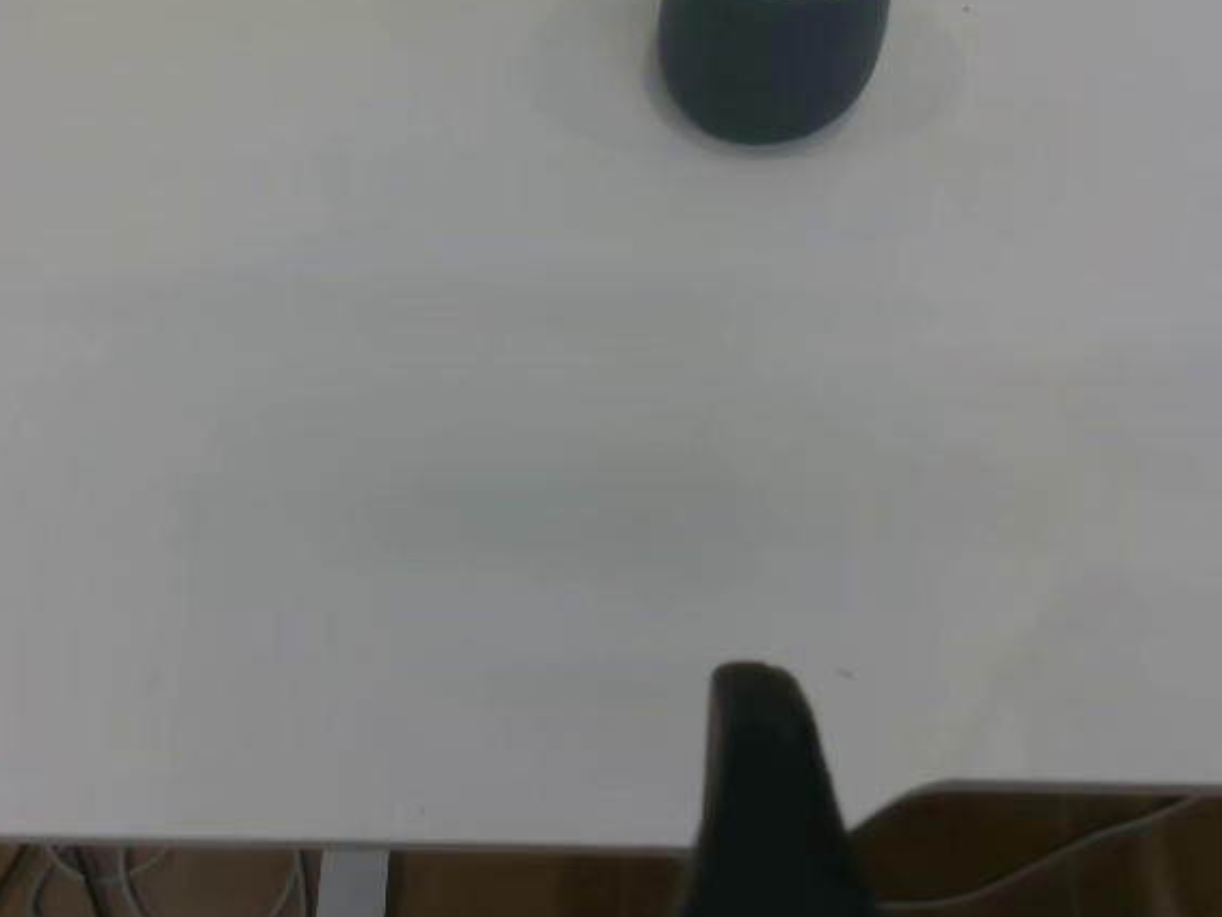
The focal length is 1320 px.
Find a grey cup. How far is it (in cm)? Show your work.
Pixel: (776, 24)
Edge pixels: (657, 31), (885, 31)
Size in the image = 885 - 657 = 228 px
Physical size ≈ 8.8 cm
Distance from the camera = focal length × physical size / size in the image = 1320 × 8.8 / 228 = 50.9 cm
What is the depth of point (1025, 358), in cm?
49.2
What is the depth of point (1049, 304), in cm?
50.2
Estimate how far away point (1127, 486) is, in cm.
47.0
